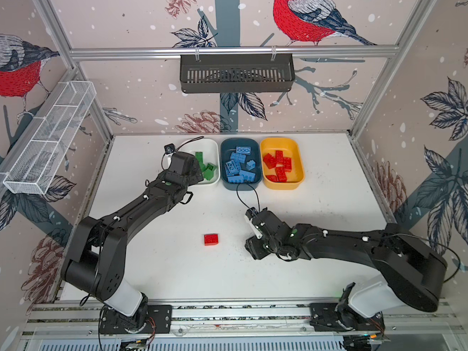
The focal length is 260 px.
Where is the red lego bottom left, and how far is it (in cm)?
(210, 239), 89.3 cm
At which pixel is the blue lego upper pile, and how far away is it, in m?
(247, 151), 1.151 m
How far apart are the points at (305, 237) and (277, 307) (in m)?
0.310
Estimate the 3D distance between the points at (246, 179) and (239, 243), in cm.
26.5
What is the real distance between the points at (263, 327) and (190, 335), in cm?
21.0
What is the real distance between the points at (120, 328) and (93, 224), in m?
0.454
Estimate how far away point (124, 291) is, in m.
0.565
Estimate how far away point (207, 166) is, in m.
1.082
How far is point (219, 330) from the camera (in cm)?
73.3
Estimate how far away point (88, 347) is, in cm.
71.0
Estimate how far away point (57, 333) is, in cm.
74.0
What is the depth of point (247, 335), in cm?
72.5
